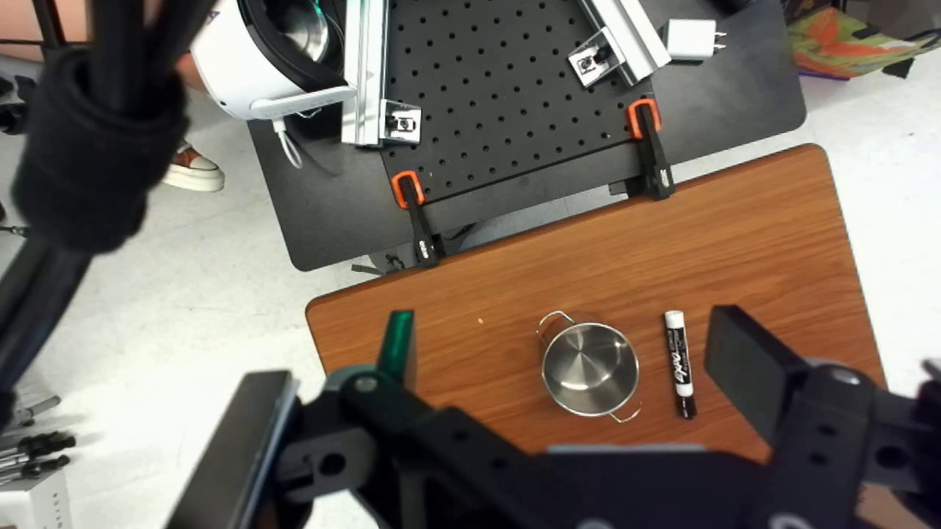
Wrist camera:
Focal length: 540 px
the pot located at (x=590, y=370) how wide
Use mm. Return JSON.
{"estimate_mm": 104}
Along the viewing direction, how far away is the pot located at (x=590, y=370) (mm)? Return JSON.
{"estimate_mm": 617}
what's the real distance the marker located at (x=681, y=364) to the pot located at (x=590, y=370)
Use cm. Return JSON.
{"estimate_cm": 10.0}
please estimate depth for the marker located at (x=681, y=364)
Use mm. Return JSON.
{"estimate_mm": 606}
